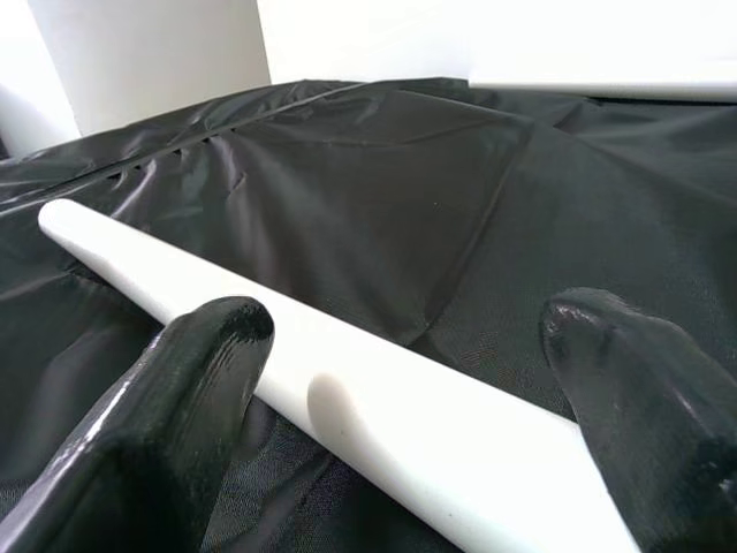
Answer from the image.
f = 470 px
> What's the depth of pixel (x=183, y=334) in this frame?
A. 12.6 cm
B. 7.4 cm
B. 7.4 cm
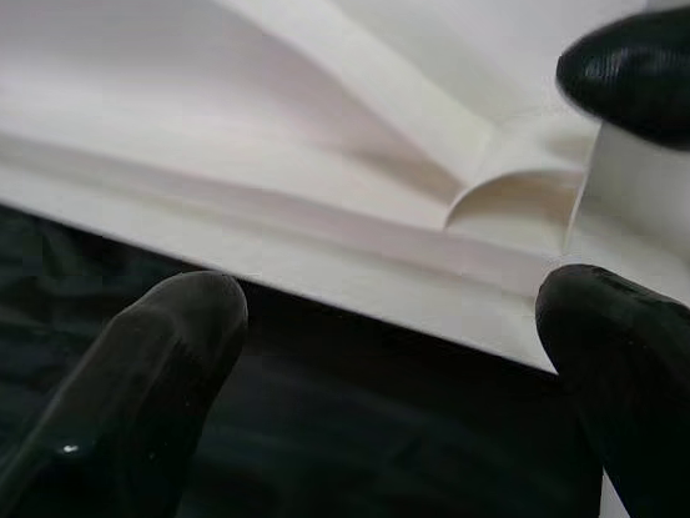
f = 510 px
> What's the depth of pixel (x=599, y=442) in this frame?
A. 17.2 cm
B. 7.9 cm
B. 7.9 cm
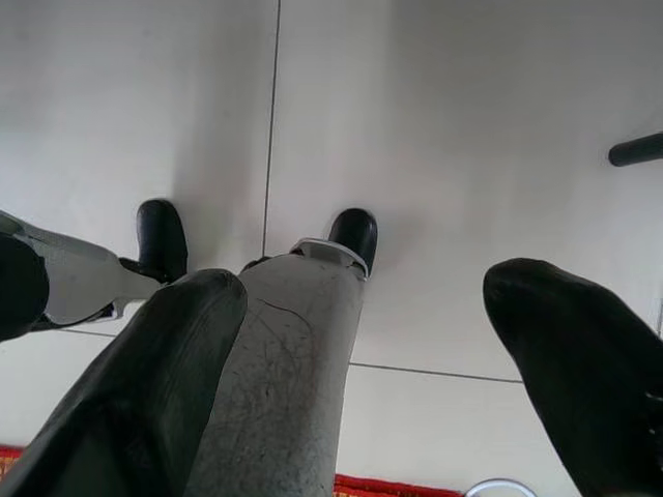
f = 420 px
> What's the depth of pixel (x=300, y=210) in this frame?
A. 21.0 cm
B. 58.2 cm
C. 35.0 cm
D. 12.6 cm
B. 58.2 cm
